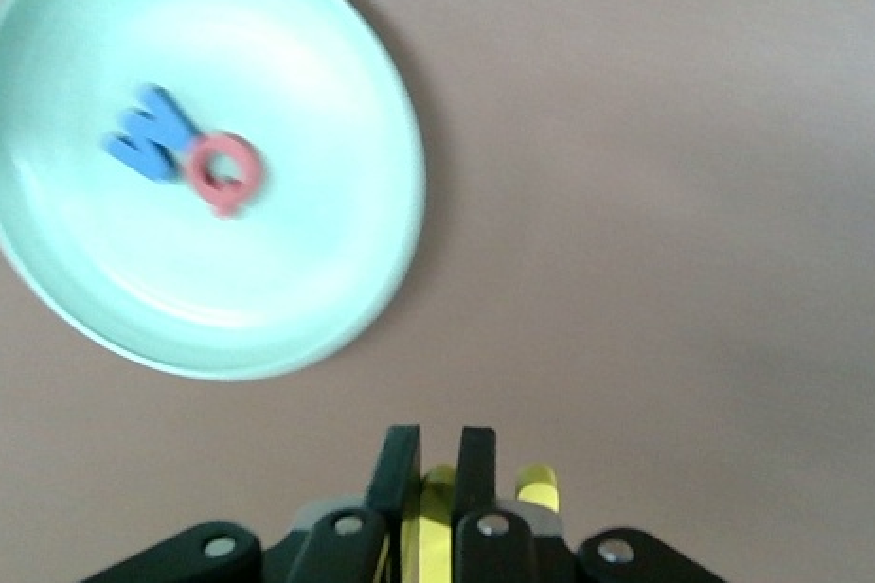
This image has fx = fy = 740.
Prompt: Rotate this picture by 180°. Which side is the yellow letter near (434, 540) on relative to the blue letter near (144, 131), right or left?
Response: Left.

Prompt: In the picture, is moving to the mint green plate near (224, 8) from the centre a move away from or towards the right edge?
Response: Away from.

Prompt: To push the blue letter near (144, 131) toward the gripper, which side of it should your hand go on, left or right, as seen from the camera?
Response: Left.

